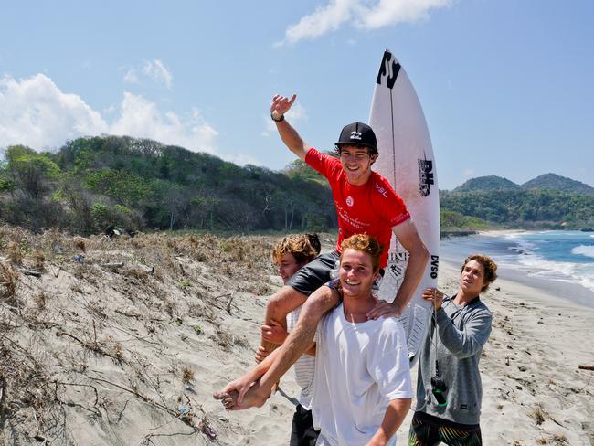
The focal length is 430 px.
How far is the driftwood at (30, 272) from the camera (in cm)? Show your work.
Edge pixels: (19, 270), (41, 274)
Real span ≈ 25.7 cm
Apparent span = √((41 − 19)² + (274 − 270)²) = 22 px
Depth = focal length × real span ÷ apparent span = 430 × 25.7 ÷ 22 = 502.3 cm
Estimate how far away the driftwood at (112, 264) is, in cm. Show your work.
Edge pixels: (101, 265), (124, 264)
Real span ≈ 33.0 cm
Apparent span = √((124 − 101)² + (265 − 264)²) = 23 px
Depth = focal length × real span ÷ apparent span = 430 × 33.0 ÷ 23 = 617.0 cm
